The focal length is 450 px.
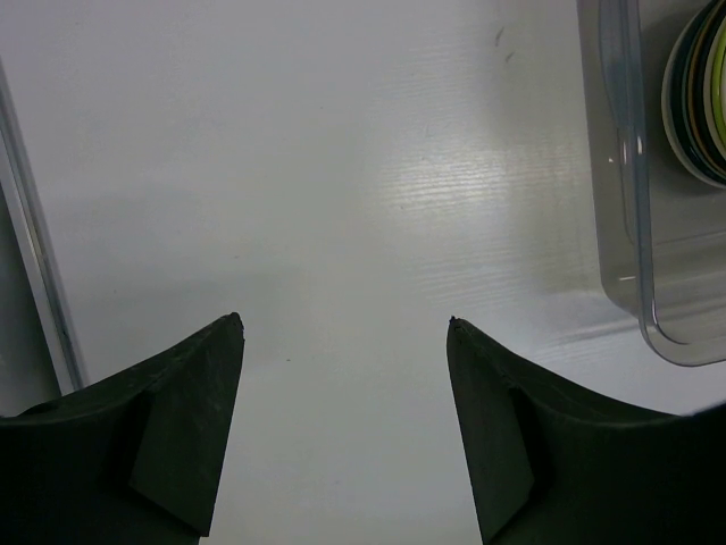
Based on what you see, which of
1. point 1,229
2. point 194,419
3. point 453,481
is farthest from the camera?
point 453,481

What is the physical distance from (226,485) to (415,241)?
25.0cm

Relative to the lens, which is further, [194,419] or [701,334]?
[701,334]

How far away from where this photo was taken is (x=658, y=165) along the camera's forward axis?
1.186ft

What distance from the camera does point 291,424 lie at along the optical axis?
14.15 inches

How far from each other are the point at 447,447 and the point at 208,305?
0.756ft

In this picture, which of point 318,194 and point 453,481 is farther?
point 453,481

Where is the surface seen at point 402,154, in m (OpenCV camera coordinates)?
(0.030, -0.089, 0.337)

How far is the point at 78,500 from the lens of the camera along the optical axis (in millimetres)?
64

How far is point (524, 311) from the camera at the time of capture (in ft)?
1.21

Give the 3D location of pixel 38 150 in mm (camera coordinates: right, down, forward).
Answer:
(-224, -84, 307)

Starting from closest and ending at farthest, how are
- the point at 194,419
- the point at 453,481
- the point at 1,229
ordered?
the point at 194,419 < the point at 1,229 < the point at 453,481

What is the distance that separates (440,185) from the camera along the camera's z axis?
0.34m

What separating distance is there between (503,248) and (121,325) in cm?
30.1

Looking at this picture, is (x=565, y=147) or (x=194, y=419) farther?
(x=565, y=147)

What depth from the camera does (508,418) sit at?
0.289 ft

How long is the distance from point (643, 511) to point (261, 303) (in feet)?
1.02

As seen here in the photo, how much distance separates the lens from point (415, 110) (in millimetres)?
333

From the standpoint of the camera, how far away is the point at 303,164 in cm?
32.9

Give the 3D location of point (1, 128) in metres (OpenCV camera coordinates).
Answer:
(-0.246, -0.098, 0.303)

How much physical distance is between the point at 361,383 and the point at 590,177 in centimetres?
24.9

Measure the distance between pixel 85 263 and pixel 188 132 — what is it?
4.76 inches

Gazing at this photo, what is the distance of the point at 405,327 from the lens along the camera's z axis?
35.8 centimetres
